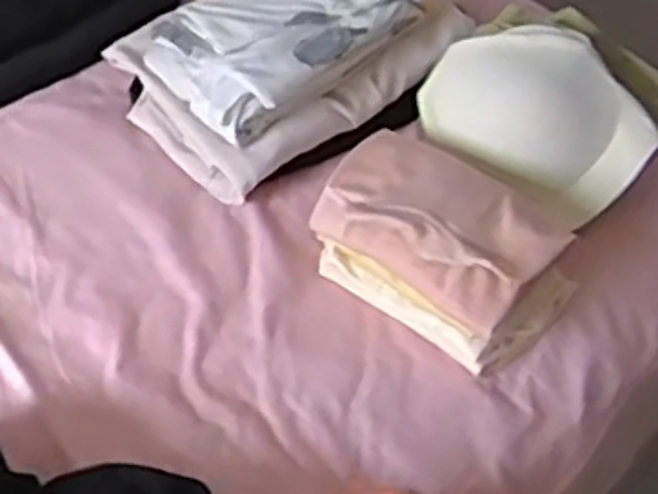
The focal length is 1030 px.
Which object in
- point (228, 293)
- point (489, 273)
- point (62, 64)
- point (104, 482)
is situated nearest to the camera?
point (104, 482)

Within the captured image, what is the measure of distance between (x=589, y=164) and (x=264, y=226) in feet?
0.870

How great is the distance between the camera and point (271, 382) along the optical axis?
764 millimetres

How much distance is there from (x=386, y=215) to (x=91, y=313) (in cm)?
24.2

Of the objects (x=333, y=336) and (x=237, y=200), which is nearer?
(x=333, y=336)

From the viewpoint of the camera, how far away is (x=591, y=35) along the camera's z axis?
847 millimetres

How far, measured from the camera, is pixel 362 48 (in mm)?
890

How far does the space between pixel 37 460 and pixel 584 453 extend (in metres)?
0.391

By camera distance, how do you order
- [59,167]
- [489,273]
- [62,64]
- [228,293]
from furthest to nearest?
1. [62,64]
2. [59,167]
3. [228,293]
4. [489,273]

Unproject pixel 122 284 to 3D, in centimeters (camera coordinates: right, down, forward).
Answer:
(-16.4, 3.0, 82.1)

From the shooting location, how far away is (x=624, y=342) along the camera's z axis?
802 millimetres

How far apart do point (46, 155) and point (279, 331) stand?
11.02 inches

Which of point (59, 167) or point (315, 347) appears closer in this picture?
point (315, 347)

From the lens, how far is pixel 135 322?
801mm

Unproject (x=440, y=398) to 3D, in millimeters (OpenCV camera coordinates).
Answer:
(81, 110, 743)

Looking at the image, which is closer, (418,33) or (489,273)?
(489,273)

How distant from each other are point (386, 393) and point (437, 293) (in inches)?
3.22

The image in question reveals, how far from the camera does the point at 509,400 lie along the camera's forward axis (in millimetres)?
757

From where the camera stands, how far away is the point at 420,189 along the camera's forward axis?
2.618 ft

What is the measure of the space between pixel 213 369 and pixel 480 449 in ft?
0.673

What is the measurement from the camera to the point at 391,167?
81.3 cm

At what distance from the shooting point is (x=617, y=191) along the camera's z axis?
812 millimetres

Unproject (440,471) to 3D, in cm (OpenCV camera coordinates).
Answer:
(7.8, 15.7, 71.6)
